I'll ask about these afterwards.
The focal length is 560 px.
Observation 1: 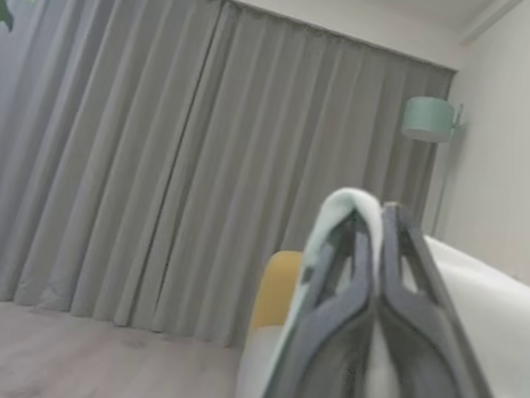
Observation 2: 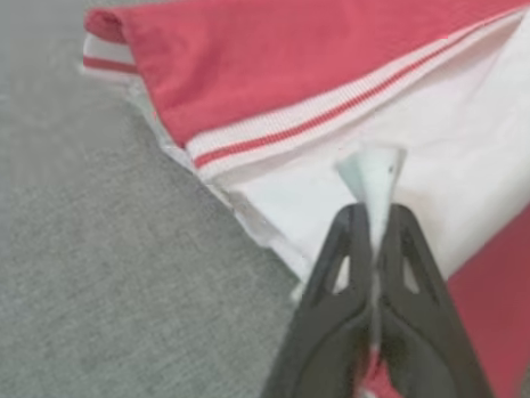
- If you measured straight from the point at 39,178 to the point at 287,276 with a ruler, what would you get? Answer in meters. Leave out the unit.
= 0.09
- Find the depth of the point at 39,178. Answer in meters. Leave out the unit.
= 0.20
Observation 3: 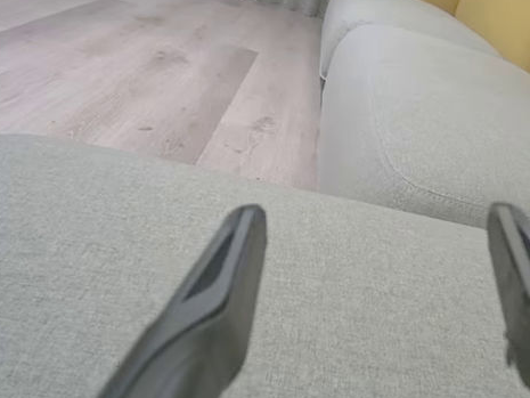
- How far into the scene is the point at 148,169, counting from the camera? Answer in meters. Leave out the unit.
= 0.43
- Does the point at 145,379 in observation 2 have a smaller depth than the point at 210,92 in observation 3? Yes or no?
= Yes
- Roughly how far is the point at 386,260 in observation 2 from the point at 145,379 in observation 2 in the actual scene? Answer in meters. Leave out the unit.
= 0.09
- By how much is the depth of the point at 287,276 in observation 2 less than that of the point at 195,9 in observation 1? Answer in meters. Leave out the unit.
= 3.35
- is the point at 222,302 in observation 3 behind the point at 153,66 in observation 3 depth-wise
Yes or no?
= No
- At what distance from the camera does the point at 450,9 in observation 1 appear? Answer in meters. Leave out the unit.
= 3.28
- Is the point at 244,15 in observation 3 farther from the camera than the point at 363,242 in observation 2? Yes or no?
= Yes
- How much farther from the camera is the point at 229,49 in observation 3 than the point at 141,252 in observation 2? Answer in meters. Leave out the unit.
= 2.09
